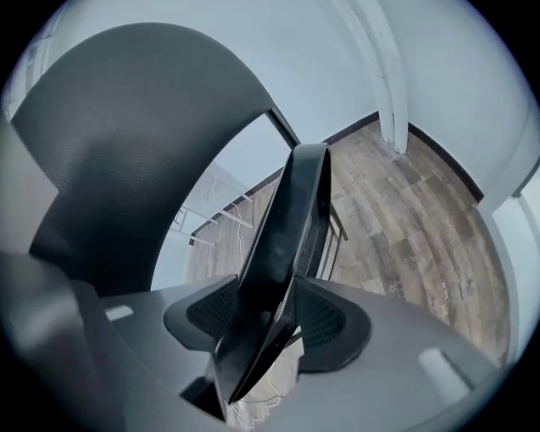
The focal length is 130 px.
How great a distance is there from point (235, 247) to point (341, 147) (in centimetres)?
147.1

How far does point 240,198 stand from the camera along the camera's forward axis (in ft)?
5.387

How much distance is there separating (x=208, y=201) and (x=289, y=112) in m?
0.978

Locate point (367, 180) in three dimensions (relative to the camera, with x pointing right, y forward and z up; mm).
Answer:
(676, 753, 248)

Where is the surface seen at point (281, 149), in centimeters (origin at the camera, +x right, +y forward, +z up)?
(11.2, 112.3, 62.4)

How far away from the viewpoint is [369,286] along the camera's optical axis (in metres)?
0.532

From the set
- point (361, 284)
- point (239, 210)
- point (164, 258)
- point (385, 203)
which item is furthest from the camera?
point (164, 258)

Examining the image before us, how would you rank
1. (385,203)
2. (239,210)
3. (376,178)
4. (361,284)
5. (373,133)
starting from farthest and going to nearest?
(239,210) → (373,133) → (376,178) → (385,203) → (361,284)

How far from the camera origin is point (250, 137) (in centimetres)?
100.7

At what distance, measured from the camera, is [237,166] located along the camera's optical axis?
124.3 centimetres

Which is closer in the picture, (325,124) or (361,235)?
(361,235)

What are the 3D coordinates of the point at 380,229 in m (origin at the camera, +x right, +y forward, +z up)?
(0.629, 0.604, -0.081)

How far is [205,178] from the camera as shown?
109.1 cm

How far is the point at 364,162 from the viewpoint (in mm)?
806

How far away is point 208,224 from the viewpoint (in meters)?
2.136

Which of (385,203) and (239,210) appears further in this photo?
(239,210)

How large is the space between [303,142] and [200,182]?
0.995 m

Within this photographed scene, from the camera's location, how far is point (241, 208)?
163.1 centimetres

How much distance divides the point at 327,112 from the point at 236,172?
3.370 feet

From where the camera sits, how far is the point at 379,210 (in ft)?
2.104

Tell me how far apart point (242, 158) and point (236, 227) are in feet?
2.617

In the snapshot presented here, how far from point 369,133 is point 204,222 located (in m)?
2.478

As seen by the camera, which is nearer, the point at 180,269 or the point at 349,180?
the point at 349,180
